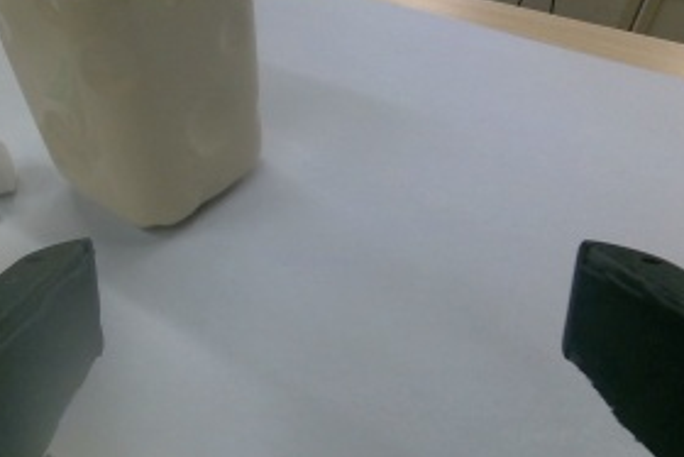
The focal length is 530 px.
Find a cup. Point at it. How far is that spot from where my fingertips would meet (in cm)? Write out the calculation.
Where the fingertips would meet: pixel (324, 257), depth ≈ 11.2 cm
Cup: pixel (130, 67), depth ≈ 17.5 cm
Ahead = object depth - fingertip depth = 17.5 - 11.2 = 6.3 cm
Right of the fingertips ≈ -5.9 cm
Down from the fingertips ≈ -5.9 cm
Distance = √(ahead² + right² + down²) = √(6.3² + (-5.9)² + (-5.9)²) = 10.5 cm
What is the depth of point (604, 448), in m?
0.159
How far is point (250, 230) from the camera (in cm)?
23.3
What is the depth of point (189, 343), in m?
0.193
